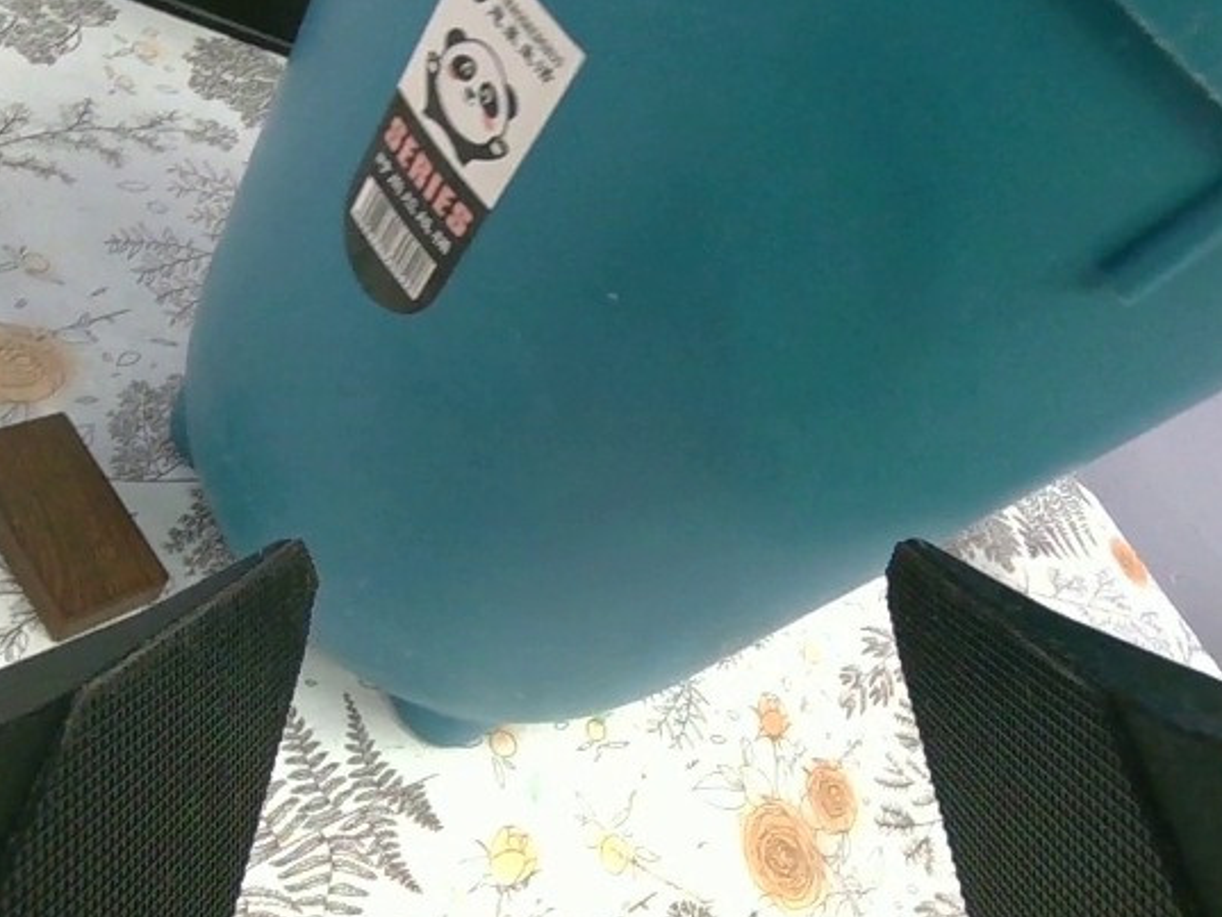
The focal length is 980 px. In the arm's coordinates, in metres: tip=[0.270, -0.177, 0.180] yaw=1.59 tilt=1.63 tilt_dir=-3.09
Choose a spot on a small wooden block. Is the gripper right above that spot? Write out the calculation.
Small wooden block: at (85, 565)
Where the gripper would land: (237, 875)
Gap right in the picture ≈ -0.064 m
Gap up in the picture ≈ 0.063 m
Picture right, in the arm's axes = (cos(yaw), sin(yaw)) = (cos(1.59), sin(1.59)) = (-0.019, 1.000)
Picture up, in the arm's axes = (-sin(yaw), cos(yaw)) = (-1.000, -0.019)
Move = gap right × picture right + gap up × picture up = -0.064 × (-0.019, 1.000) + 0.063 × (-1.000, -0.019) = (-0.062, -0.065) m
New position = tip + move = (0.270, -0.177) + (-0.062, -0.065) = (0.208, -0.242) m
Length of the move = √((-0.062)² + (-0.065)²) = 0.090 m
Lined up (within 0.02 m)? 0.090 ≥ 0.02, so no
